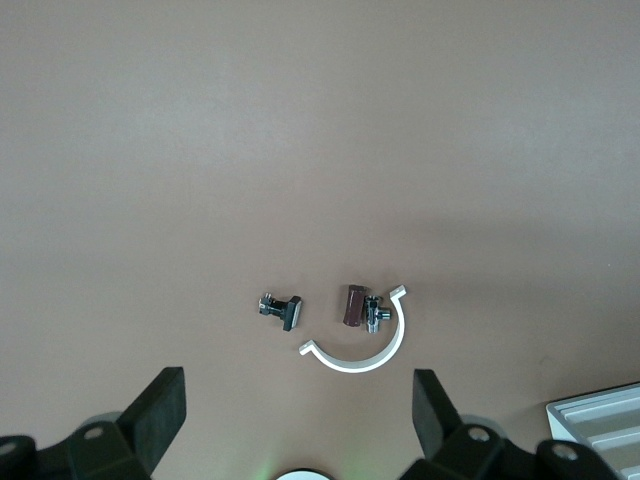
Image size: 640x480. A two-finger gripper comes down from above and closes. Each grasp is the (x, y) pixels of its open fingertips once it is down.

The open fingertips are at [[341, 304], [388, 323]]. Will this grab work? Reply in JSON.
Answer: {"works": true}

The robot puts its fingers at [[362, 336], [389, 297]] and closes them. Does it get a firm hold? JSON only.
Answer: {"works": false, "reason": "blocked"}

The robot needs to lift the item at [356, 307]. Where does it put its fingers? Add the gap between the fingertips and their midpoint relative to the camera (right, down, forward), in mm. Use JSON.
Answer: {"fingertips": [[355, 329], [367, 280]], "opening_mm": 86, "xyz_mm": [61, 98, 626]}

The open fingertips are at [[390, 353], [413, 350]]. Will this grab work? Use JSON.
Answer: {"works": false, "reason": "finger_hits_object"}

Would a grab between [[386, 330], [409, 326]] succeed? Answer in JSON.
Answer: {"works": true}

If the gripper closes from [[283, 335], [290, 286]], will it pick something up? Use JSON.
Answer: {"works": true}

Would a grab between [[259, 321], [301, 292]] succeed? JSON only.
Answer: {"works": false, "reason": "slips"}

